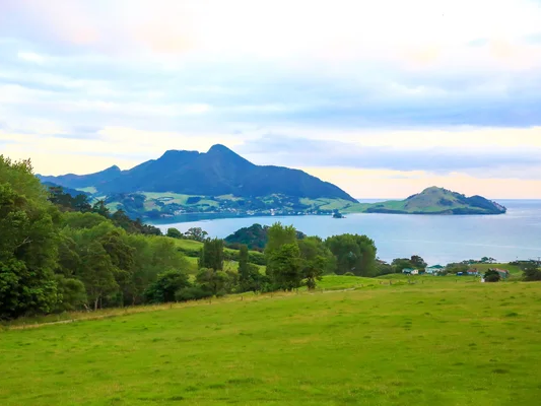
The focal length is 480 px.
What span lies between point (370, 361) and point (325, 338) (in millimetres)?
5209

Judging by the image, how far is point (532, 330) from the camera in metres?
21.1

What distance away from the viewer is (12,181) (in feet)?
167

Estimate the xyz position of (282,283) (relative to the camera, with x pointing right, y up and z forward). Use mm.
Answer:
(1428, -9452, 56250)

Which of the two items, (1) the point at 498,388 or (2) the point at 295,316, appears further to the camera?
(2) the point at 295,316

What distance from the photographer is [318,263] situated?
55.4 m

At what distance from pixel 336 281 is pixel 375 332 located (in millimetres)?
43262

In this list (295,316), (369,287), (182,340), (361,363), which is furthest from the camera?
(369,287)

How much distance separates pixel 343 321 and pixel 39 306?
913 inches

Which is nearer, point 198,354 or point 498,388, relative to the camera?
point 498,388

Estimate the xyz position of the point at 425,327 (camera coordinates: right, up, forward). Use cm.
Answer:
(759, -608, 2351)

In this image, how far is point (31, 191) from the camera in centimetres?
5407

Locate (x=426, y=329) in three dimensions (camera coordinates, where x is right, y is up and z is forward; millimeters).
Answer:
(7464, -6038, 22960)

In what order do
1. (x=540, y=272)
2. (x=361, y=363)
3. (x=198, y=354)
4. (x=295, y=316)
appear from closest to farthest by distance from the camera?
(x=361, y=363) < (x=198, y=354) < (x=295, y=316) < (x=540, y=272)

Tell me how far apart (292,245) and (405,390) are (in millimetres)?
41961

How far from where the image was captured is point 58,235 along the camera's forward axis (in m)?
40.9

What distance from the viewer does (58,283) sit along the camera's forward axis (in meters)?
41.5

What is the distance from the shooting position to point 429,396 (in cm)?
1346

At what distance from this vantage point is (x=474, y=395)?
13286 mm

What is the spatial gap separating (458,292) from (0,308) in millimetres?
33772

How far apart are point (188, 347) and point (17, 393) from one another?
806 centimetres

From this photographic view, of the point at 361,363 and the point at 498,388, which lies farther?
the point at 361,363

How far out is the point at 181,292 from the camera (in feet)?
179
